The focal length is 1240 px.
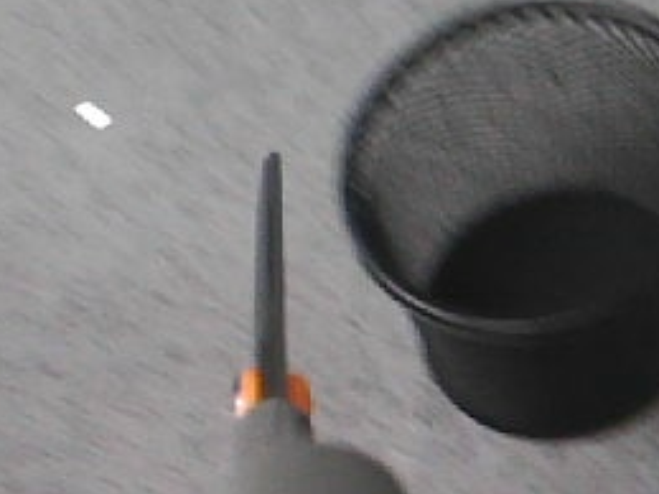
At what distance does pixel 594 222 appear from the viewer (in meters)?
0.361

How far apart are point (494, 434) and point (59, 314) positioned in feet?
0.499

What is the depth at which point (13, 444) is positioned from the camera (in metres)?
0.396

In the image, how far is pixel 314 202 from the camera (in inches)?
16.06

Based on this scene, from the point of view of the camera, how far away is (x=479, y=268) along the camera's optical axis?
0.363m

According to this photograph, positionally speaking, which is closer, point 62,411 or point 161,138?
point 62,411

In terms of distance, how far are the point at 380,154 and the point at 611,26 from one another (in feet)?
0.203

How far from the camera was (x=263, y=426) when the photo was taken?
14.3 cm

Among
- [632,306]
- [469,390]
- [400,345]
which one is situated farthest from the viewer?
[400,345]

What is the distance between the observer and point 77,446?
390mm

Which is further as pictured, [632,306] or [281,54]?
[281,54]

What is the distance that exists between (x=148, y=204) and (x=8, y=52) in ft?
0.306

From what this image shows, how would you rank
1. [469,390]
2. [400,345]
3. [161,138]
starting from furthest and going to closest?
[161,138] > [400,345] > [469,390]

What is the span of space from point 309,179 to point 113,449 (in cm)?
10.8

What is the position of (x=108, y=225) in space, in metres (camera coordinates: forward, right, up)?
(0.425, -0.076, 0.007)

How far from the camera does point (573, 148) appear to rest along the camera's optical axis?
348mm

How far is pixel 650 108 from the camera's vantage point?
1.027 ft

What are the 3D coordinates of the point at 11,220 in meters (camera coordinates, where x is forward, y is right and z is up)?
(0.436, -0.112, 0.009)

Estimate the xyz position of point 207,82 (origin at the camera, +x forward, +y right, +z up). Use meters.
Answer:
(0.440, -0.043, 0.057)

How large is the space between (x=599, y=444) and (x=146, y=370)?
0.143 metres

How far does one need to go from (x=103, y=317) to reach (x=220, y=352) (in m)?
0.045

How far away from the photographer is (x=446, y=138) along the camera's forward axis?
336 millimetres
